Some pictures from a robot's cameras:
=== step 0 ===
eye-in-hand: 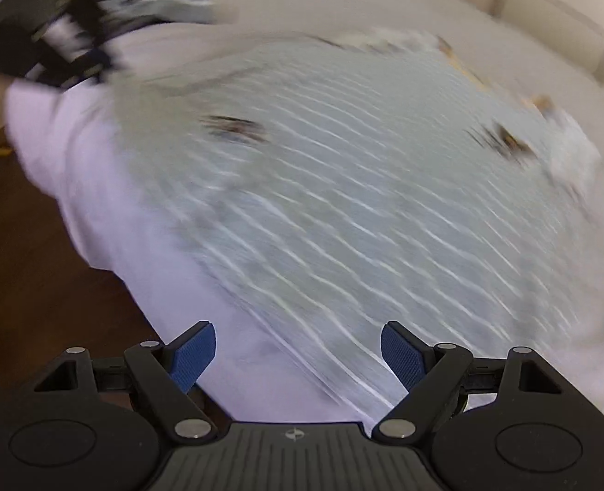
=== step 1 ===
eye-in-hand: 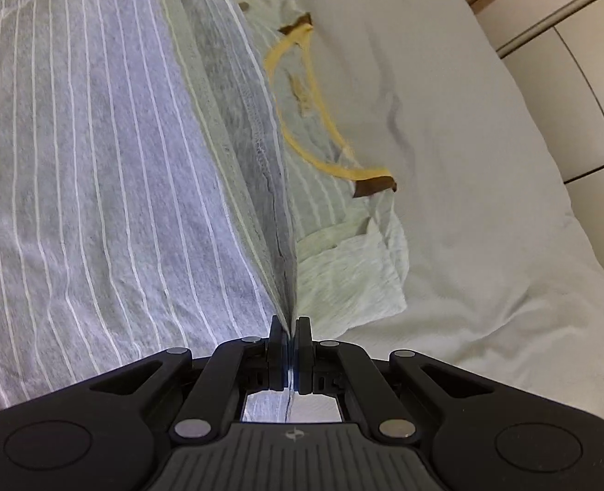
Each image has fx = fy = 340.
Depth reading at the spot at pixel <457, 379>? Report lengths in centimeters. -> 7.1 cm
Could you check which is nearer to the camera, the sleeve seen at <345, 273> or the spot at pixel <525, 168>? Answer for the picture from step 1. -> the sleeve seen at <345, 273>
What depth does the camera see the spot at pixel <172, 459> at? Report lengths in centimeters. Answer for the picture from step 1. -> 4.5 cm
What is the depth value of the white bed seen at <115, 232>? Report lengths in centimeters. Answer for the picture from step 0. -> 29.3 cm
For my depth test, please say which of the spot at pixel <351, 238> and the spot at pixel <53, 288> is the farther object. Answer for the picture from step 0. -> the spot at pixel <53, 288>
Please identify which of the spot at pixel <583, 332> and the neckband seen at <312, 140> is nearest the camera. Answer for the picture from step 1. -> the neckband seen at <312, 140>
